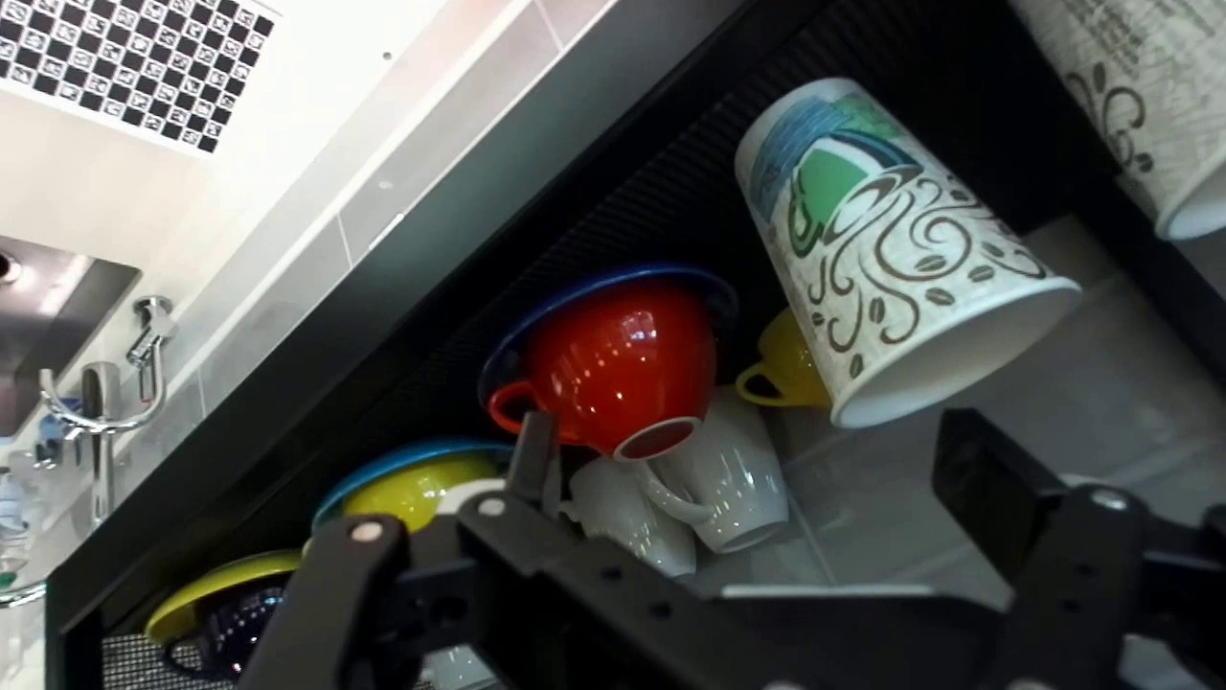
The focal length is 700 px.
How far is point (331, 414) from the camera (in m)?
0.330
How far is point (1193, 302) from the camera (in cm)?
40.2
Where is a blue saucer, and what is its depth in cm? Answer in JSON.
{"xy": [511, 343], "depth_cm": 30.8}
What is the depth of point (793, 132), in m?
0.255
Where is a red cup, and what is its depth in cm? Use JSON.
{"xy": [623, 363], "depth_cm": 31.0}
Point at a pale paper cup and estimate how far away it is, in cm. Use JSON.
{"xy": [892, 249], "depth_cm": 21.8}
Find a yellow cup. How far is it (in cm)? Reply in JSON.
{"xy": [792, 363], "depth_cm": 44.5}
